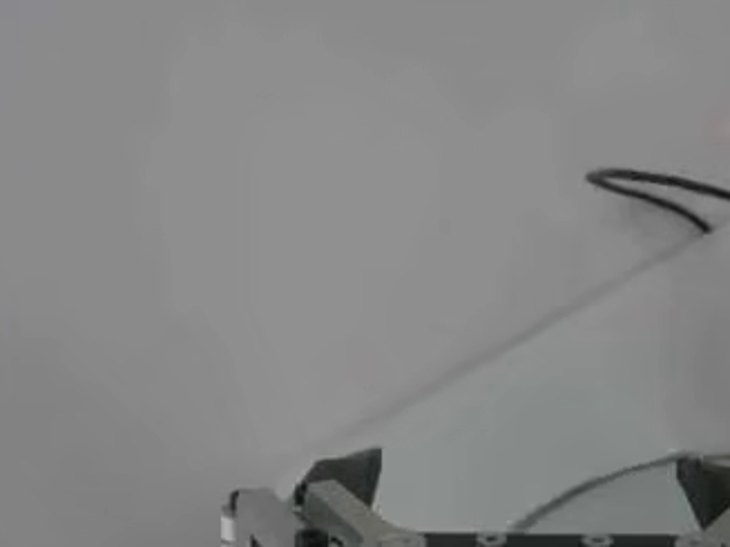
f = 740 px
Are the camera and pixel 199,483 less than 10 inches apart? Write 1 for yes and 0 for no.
0
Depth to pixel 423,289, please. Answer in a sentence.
Pixel 423,289 sits about 24.0 inches away.
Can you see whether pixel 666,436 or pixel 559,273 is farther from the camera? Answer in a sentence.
I think pixel 559,273.
